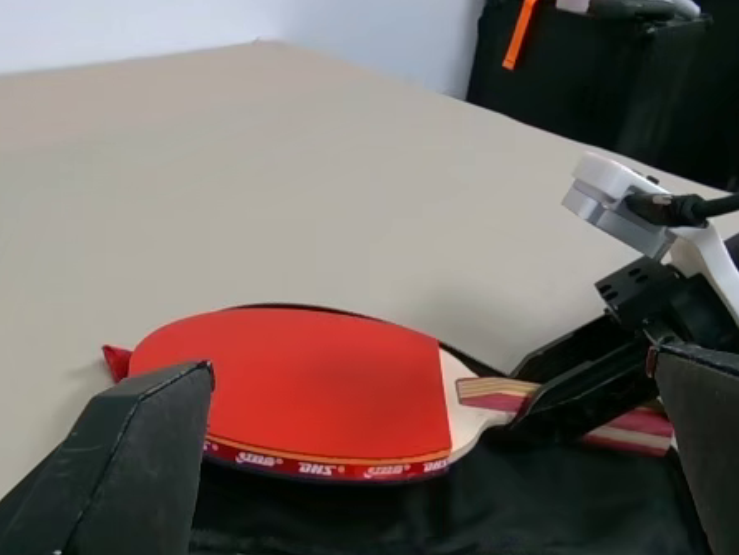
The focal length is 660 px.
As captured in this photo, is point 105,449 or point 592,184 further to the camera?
point 592,184

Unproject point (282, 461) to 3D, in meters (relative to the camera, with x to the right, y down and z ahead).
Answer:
(-0.031, 0.065, 0.227)

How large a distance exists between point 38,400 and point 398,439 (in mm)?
152

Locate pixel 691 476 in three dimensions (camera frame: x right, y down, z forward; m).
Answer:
(0.047, 0.029, 0.093)

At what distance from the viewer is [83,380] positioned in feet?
0.930

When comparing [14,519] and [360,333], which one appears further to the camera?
[360,333]

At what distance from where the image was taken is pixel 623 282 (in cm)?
27.0

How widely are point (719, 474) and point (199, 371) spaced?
0.075 meters

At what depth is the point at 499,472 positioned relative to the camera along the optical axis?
268 mm

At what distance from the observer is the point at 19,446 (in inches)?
9.85

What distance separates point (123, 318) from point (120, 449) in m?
0.271

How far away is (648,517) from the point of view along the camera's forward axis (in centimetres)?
25.9

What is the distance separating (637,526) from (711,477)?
0.636 feet

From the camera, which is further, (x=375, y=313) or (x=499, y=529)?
(x=375, y=313)

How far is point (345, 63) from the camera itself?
81.7 centimetres

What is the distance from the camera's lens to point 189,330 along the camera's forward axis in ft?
0.944

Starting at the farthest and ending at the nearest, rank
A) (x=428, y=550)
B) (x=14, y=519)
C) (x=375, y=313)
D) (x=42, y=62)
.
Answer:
(x=42, y=62) → (x=375, y=313) → (x=428, y=550) → (x=14, y=519)

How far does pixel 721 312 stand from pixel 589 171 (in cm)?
7.4

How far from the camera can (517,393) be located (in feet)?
0.902

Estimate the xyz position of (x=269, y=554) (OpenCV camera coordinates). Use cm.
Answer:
(-3.5, 9.6, 22.2)

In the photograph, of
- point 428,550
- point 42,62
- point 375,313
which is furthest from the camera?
point 42,62

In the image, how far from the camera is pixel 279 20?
0.890 m

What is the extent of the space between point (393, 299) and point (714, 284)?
178 millimetres
